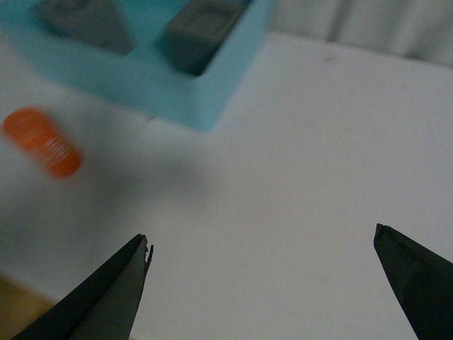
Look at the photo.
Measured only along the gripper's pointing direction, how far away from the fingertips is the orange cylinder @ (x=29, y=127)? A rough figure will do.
About 21cm

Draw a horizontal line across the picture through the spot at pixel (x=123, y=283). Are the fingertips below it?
No

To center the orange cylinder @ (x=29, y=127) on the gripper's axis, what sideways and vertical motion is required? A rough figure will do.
22cm to the left; 4cm down

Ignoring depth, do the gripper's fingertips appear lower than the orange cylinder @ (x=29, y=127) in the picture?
Yes

